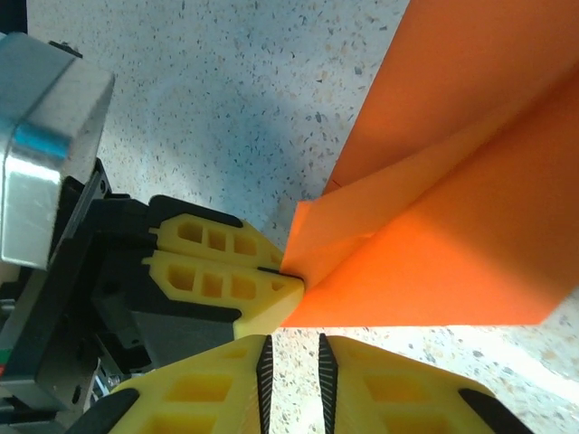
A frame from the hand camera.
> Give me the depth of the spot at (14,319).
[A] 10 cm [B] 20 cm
A
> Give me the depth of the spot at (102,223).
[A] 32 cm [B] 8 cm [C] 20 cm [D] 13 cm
D
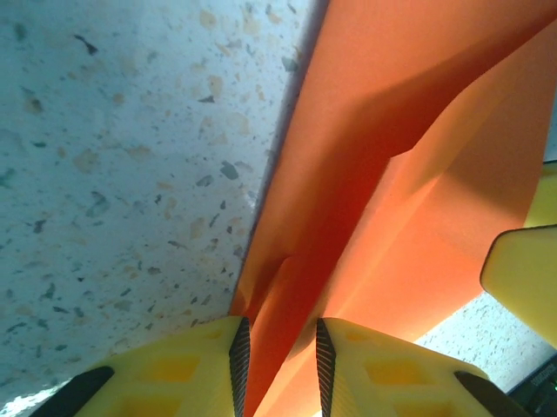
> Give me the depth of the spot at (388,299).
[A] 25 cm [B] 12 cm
B
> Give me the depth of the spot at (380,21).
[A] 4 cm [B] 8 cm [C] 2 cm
B
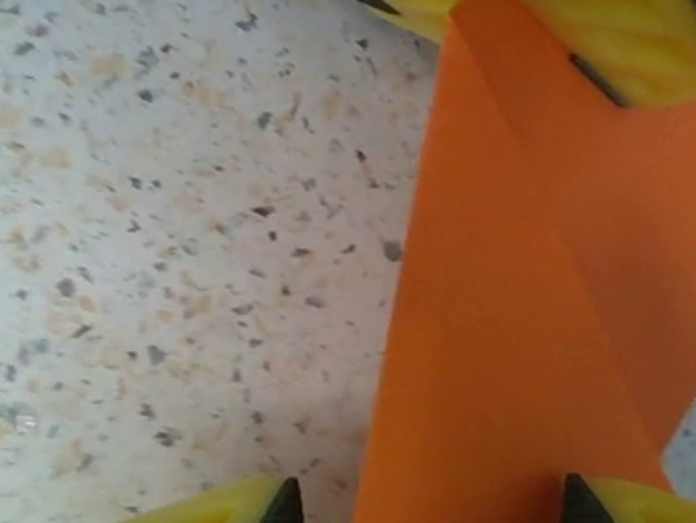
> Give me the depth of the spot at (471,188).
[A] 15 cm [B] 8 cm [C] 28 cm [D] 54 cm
B
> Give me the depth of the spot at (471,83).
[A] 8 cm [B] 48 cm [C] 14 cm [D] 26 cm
A
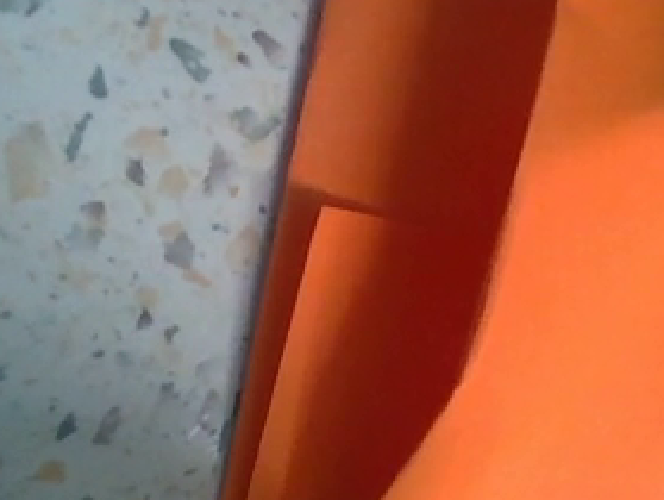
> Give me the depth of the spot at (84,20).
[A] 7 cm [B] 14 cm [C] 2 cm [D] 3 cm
A
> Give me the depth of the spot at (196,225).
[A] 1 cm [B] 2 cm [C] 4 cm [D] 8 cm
D
